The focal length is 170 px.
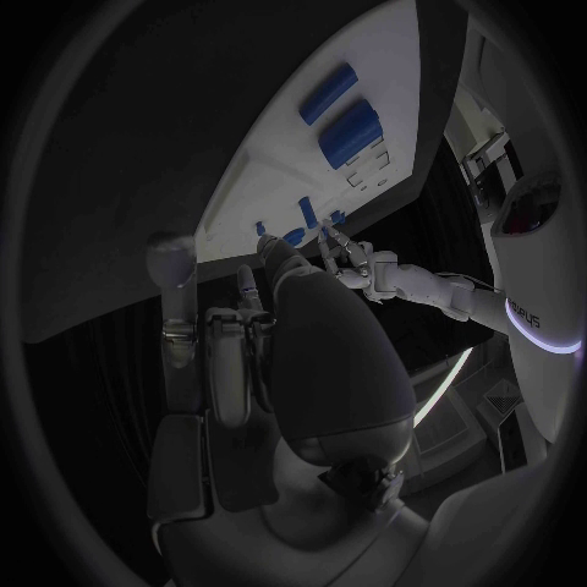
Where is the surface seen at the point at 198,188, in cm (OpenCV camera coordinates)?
(-8.9, -8.1, 13.5)

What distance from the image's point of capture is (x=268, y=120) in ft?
0.326

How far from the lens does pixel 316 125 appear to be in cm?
12.0

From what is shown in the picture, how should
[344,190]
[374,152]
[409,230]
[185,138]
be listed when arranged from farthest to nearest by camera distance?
[409,230]
[344,190]
[374,152]
[185,138]

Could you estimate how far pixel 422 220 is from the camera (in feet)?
3.498

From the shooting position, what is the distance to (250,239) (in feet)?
0.976

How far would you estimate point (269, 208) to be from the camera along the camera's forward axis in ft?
0.675

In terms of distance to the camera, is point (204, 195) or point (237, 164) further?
point (204, 195)

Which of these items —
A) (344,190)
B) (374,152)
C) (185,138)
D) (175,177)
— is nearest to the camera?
(185,138)

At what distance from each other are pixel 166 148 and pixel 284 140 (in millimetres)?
97

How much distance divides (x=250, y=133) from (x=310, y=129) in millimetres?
56

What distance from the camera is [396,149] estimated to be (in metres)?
0.191

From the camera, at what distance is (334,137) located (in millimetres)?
119

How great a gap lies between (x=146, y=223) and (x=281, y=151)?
152mm

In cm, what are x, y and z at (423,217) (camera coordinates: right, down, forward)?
(112.5, -50.8, 105.3)

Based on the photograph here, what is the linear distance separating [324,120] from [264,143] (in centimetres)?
5.9

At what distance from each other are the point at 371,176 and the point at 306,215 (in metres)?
0.144

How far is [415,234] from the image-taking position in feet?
3.629

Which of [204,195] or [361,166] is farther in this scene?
[361,166]

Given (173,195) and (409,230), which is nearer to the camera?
(173,195)

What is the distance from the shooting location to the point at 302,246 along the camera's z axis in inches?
21.30

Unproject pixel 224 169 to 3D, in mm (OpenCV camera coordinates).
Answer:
(-61, -93, 131)
